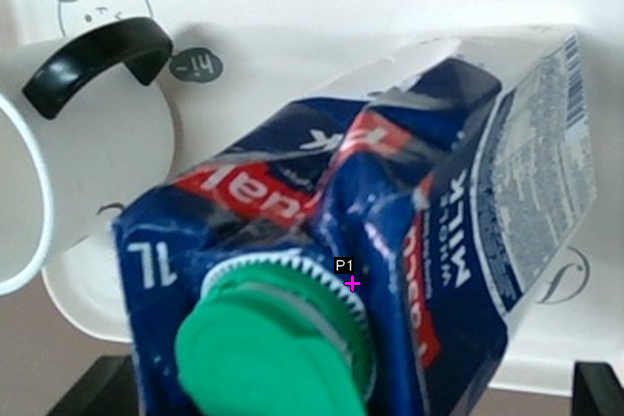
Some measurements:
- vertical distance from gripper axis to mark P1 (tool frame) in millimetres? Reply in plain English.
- For the arm to point straight at mark P1, its up/down shift in the gripper's own frame is 39 mm up.
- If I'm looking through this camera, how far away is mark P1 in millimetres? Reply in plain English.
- Mark P1 is at a depth of 113 mm.
